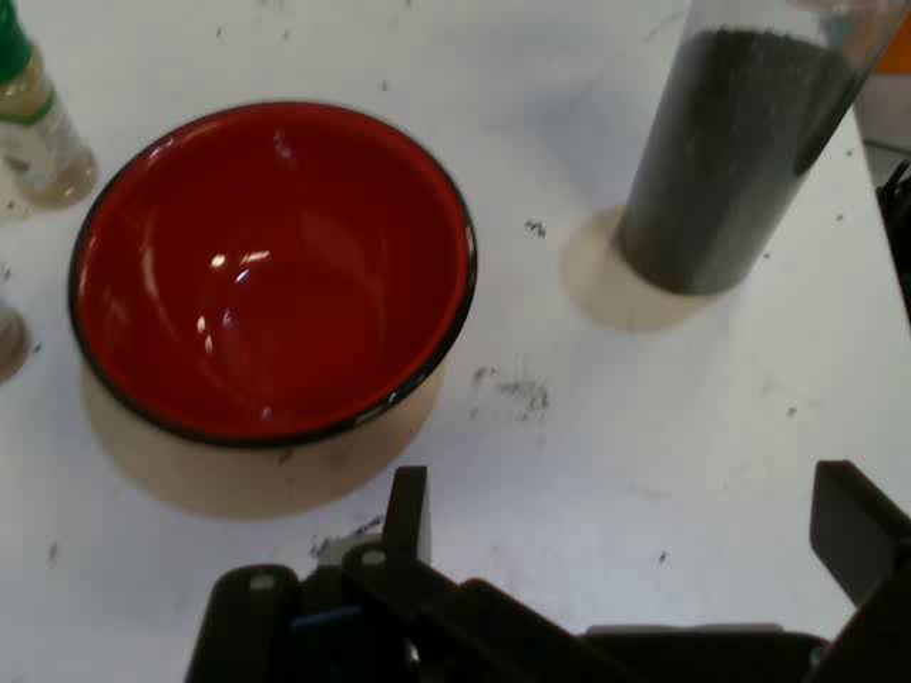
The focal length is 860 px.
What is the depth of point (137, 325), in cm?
34.7
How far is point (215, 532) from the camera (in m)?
0.346
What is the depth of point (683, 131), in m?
0.319
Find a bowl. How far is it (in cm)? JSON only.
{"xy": [271, 278], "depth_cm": 39.5}
